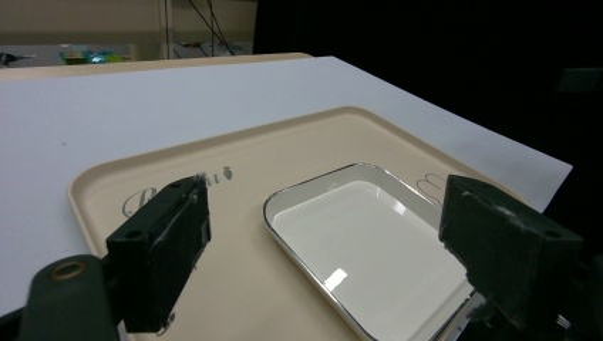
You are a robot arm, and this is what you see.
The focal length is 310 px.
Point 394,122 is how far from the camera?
47.5cm.
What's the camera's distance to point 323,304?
20.8cm.
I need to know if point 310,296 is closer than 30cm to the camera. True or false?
True.
